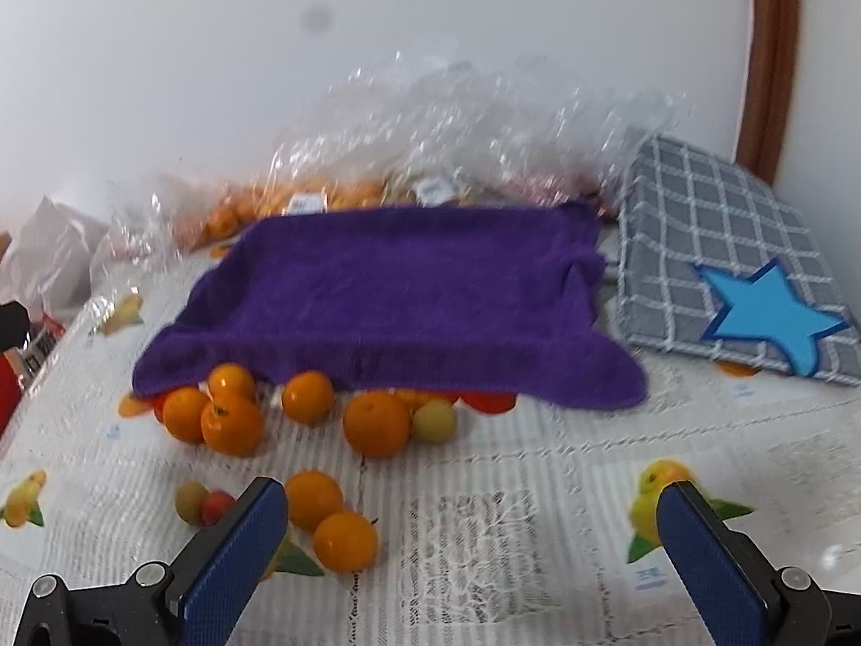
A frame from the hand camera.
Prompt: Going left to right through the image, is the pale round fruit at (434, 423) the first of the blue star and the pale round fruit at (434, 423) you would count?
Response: Yes.

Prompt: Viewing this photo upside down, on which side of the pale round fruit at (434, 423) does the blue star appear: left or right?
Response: Left.

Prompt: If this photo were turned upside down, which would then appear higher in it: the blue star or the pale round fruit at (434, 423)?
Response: The pale round fruit.

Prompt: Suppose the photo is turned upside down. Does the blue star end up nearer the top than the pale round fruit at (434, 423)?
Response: No.

